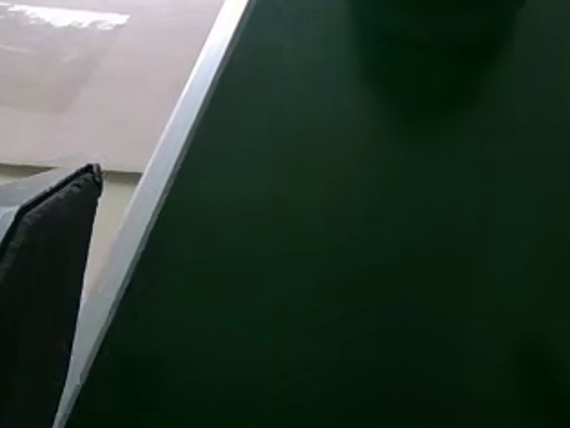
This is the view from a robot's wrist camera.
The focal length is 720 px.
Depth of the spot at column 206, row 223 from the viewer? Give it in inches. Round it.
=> 5 in
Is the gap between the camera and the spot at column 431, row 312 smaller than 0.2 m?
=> yes
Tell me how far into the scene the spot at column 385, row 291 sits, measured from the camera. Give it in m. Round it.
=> 0.12 m
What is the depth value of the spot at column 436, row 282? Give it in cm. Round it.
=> 12 cm
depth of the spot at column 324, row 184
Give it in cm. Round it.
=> 13 cm
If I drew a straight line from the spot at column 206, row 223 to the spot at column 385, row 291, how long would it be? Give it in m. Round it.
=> 0.03 m
